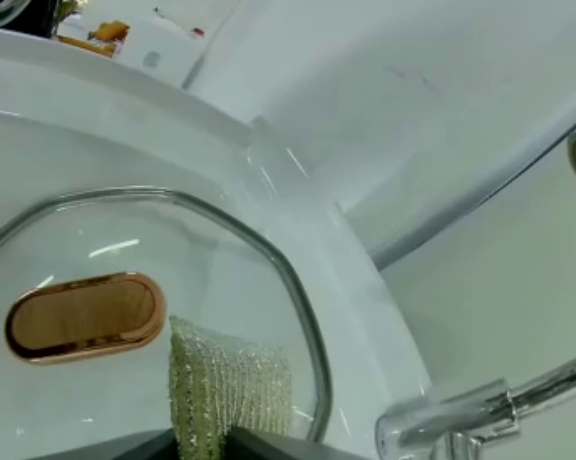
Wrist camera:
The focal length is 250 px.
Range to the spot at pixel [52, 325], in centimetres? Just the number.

6.9

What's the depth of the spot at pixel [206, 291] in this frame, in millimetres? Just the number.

249

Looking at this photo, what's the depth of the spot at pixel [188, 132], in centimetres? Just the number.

33.4

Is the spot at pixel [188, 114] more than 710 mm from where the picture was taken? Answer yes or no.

No

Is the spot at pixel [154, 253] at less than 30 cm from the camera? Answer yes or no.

Yes

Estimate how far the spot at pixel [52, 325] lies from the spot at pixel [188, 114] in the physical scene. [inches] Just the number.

14.9

